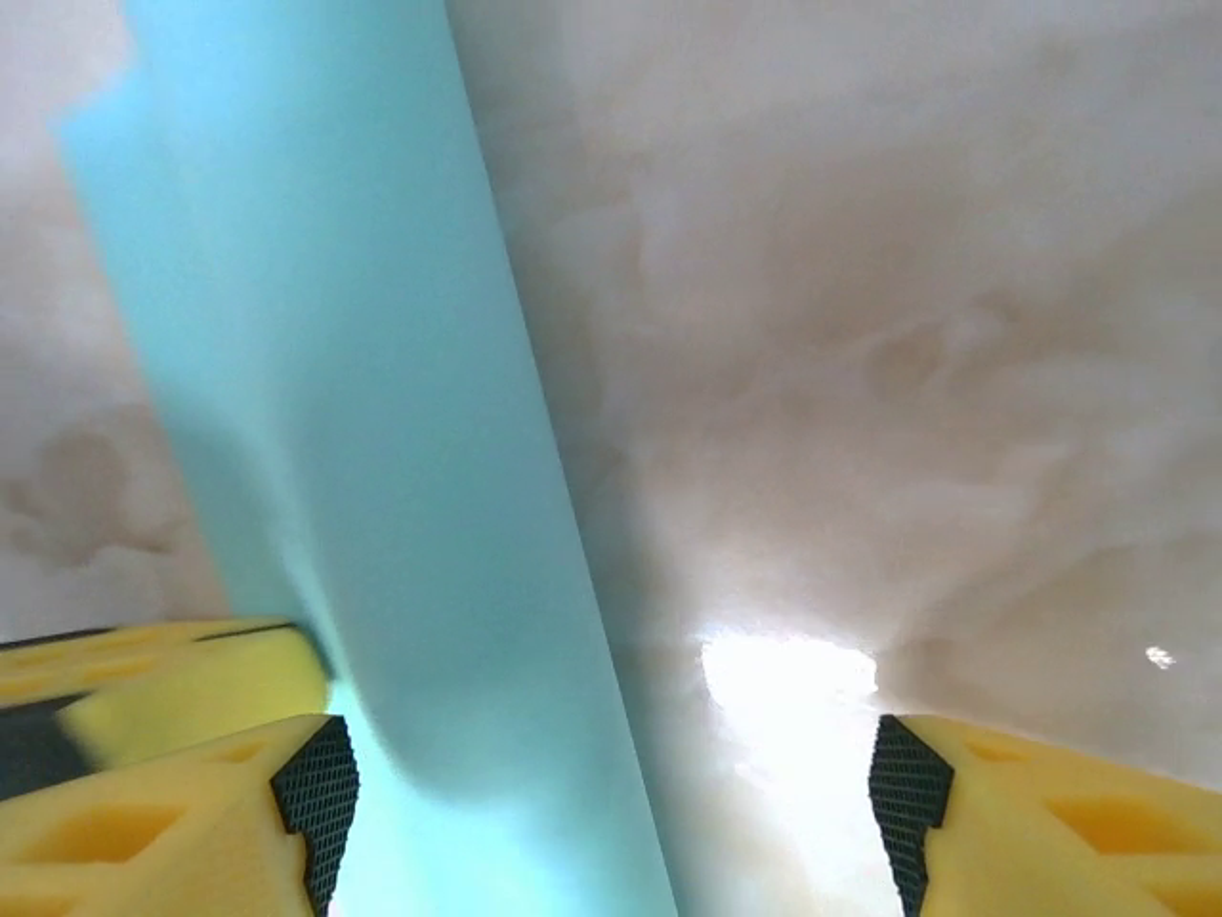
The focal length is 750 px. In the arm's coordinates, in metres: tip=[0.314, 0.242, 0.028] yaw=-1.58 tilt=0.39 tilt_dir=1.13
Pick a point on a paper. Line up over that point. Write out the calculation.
Paper: at (363, 440)
Spot straight below the gripper: (664, 665)
Offset right in the image ≈ -0.046 m
Offset up in the image ≈ 0.032 m
Image right, in the arm's axes = (cos(yaw), sin(yaw)) = (cos(-1.58), sin(-1.58)) = (-0.009, -1.000)
Image up, in the arm's axes = (-sin(yaw), cos(yaw)) = (1.000, -0.009)
Move = offset right × image right + offset up × image up = -0.046 × (-0.009, -1.000) + 0.032 × (1.000, -0.009) = (0.032, 0.046) m
Goal = tip + move = (0.314, 0.242) + (0.032, 0.046) = (0.346, 0.288) m
Distance to move = √(0.032² + 0.046²) = 0.056 m
Lined up before moving (within 0.02 m)? 0.056 ≥ 0.02, so no
